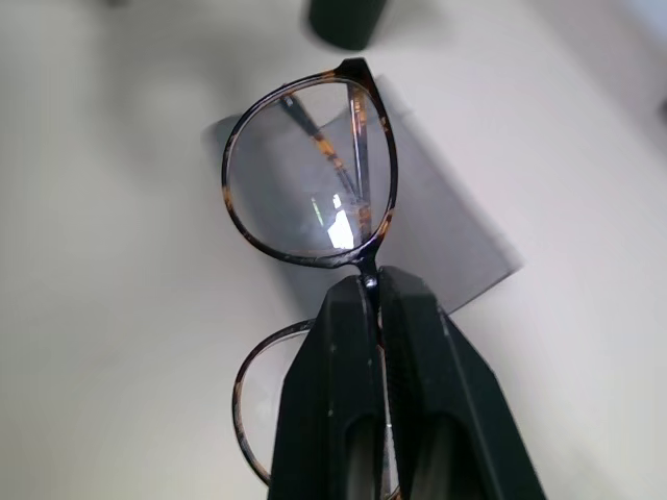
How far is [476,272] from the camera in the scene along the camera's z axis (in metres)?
0.246

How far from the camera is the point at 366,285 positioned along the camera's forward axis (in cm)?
9.6

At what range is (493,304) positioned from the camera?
239 millimetres

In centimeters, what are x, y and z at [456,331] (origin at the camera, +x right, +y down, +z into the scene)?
(2.2, 1.4, 7.2)

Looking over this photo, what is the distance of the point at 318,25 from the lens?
0.312m

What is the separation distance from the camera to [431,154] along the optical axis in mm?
287

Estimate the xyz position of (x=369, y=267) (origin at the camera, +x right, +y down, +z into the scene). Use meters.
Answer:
(0.010, 0.004, 0.104)

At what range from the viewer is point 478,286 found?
241mm

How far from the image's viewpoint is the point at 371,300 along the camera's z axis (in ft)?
0.302

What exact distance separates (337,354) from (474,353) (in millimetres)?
23

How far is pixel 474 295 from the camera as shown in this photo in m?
0.237

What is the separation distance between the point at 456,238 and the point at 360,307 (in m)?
0.193

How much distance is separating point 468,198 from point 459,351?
225 mm

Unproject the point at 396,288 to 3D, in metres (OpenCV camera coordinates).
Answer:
(0.014, 0.008, 0.083)

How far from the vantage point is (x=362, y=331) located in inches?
2.79
